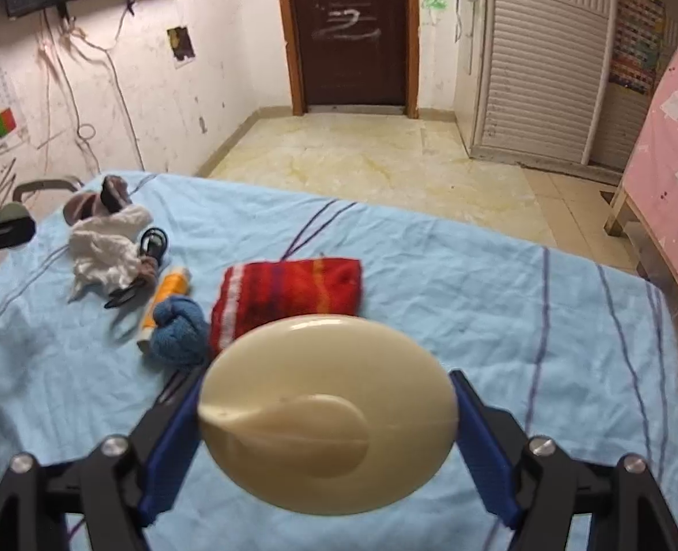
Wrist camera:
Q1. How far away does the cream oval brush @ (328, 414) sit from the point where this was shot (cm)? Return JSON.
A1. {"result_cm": 8.2}

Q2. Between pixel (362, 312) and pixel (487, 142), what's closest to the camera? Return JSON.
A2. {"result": "pixel (362, 312)"}

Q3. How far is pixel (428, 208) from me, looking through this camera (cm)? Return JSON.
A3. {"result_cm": 154.4}

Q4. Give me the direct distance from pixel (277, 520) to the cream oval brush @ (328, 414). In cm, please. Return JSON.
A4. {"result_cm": 7.8}

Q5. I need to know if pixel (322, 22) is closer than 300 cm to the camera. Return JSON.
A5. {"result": true}

